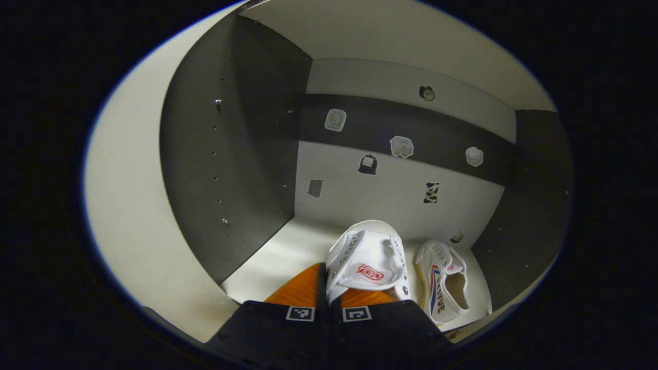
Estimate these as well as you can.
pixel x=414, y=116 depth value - 25.0 centimeters
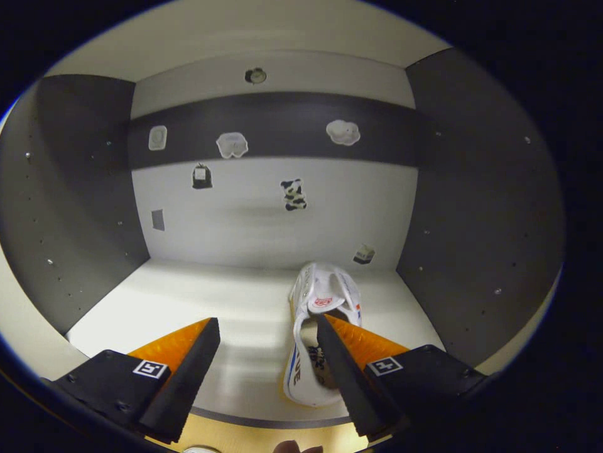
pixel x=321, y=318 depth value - 14.4 centimeters
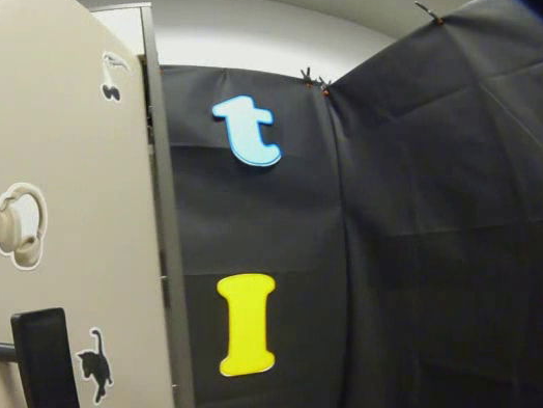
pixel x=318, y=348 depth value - 93.6 centimeters
